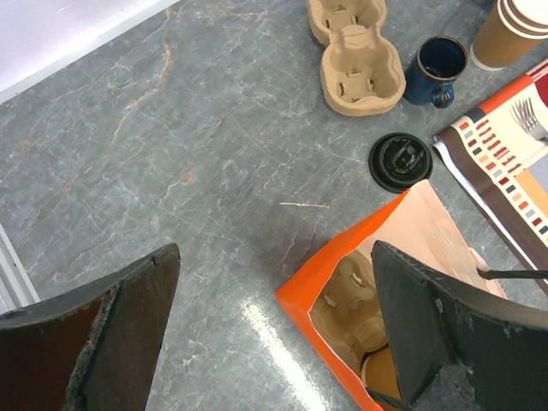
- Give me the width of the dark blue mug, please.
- 61 millimeters
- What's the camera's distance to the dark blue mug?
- 452 millimeters
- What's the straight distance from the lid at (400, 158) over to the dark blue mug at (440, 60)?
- 142 millimeters
